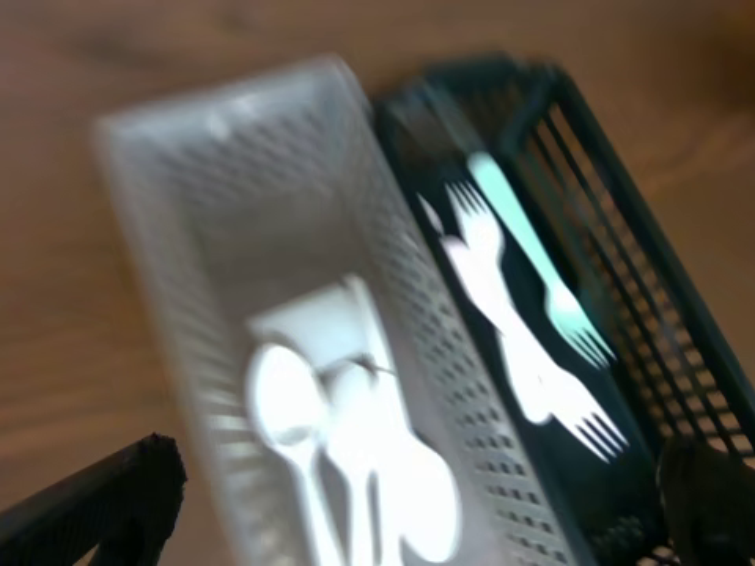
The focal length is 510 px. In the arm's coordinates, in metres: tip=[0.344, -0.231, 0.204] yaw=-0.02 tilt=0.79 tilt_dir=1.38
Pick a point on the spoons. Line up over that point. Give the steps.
Spoons: at (353, 428)
Where the gripper would land: (349, 456)
Offset right in the picture ≈ 0.001 m
Offset up in the picture ≈ 0.016 m
Picture right, in the arm's axes = (cos(yaw), sin(yaw)) = (cos(-0.02), sin(-0.02)) = (1.000, -0.020)
Picture up, in the arm's axes = (-sin(yaw), cos(yaw)) = (0.020, 1.000)
Move = offset right × picture right + offset up × picture up = 0.001 × (1.000, -0.020) + 0.016 × (0.020, 1.000) = (0.001, 0.016) m
New position = tip + move = (0.344, -0.231) + (0.001, 0.016) = (0.345, -0.215) m
Distance to move = √(0.001² + 0.016²) = 0.016 m
Lined up before the move (within 0.02 m)? 0.016 < 0.02, so yes
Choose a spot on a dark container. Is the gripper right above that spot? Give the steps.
Dark container: at (648, 315)
Where the gripper would land: (349, 456)
Offset right in the picture ≈ 0.161 m
Offset up in the picture ≈ 0.077 m
Picture right, in the arm's axes = (cos(yaw), sin(yaw)) = (cos(-0.02), sin(-0.02)) = (1.000, -0.020)
Picture up, in the arm's axes = (-sin(yaw), cos(yaw)) = (0.020, 1.000)
Move = offset right × picture right + offset up × picture up = 0.161 × (1.000, -0.020) + 0.077 × (0.020, 1.000) = (0.163, 0.074) m
New position = tip + move = (0.344, -0.231) + (0.163, 0.074) = (0.507, -0.157) m
Distance to move = √(0.163² + 0.074²) = 0.179 m
Lined up (within 0.02 m)? 0.179 ≥ 0.02, so no
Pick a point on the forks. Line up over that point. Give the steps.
Forks: at (540, 354)
Where the gripper would land: (349, 456)
Offset right in the picture ≈ 0.113 m
Offset up in the picture ≈ 0.060 m
Picture right, in the arm's axes = (cos(yaw), sin(yaw)) = (cos(-0.02), sin(-0.02)) = (1.000, -0.020)
Picture up, in the arm's axes = (-sin(yaw), cos(yaw)) = (0.020, 1.000)
Move = offset right × picture right + offset up × picture up = 0.113 × (1.000, -0.020) + 0.060 × (0.020, 1.000) = (0.114, 0.058) m
New position = tip + move = (0.344, -0.231) + (0.114, 0.058) = (0.458, -0.173) m
Distance to move = √(0.114² + 0.058²) = 0.128 m
Lined up before the move (within 0.02 m)? 0.128 ≥ 0.02, so no
